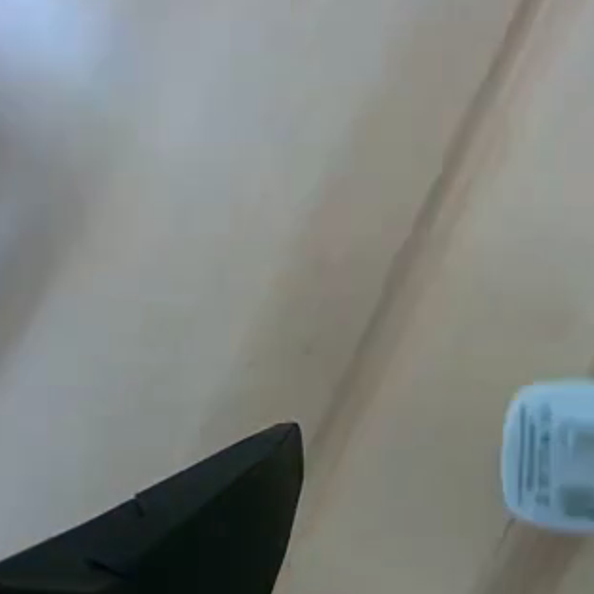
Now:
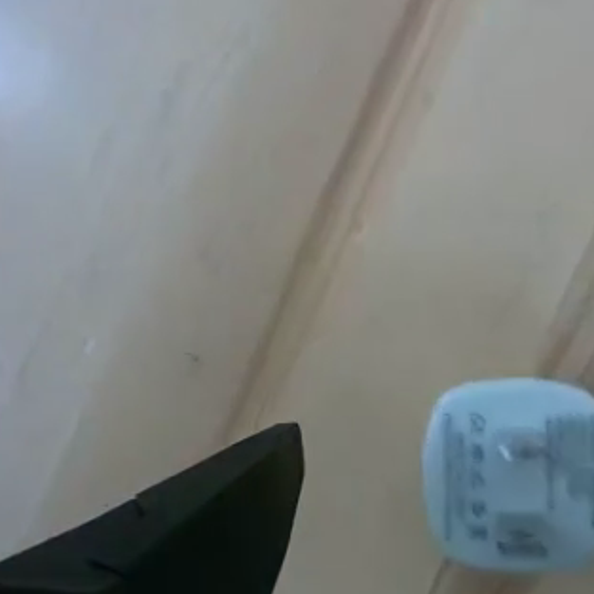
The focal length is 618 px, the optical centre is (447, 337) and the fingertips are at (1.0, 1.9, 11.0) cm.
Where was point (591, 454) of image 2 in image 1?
out of view
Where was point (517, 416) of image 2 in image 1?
[578, 412]
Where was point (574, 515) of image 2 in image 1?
out of view
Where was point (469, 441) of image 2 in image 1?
[539, 428]
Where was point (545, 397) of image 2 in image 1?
out of view
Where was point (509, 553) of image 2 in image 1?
[565, 517]
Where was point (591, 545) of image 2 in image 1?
out of view
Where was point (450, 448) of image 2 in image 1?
[524, 433]
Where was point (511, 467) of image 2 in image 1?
[571, 451]
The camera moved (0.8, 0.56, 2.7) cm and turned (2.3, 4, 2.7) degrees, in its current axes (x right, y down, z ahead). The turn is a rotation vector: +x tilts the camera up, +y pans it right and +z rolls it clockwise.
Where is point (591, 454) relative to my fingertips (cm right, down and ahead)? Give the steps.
Same point in image 1: out of view, so can't triangulate
Depth ≈ 9.2 cm
Right of the camera = (x − centre x) × depth / focal length = (591 − 447) × 9.2 / 618 = 2.1 cm
Down from the camera = (y − centre y) × depth / focal length = (454 − 337) × 9.2 / 618 = 1.7 cm
Offset = (right, down, depth) − fingertips = (2.1, 1.7, 9.2) − (1.0, 1.9, 11.0) = (1.1, -0.2, -1.8) cm
Would the fingertips close on that exact spot? yes
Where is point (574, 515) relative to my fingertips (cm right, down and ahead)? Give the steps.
Same point in image 1: out of view, so can't triangulate
Depth ≈ 9.1 cm
Right of the camera = (x − centre x) × depth / focal length = (574 − 447) × 9.1 / 618 = 1.9 cm
Down from the camera = (y − centre y) × depth / focal length = (515 − 337) × 9.1 / 618 = 2.6 cm
Offset = (right, down, depth) − fingertips = (1.9, 2.6, 9.1) − (1.0, 1.9, 11.0) = (0.9, 0.7, -1.9) cm
Would the fingertips close on that exact spot? yes
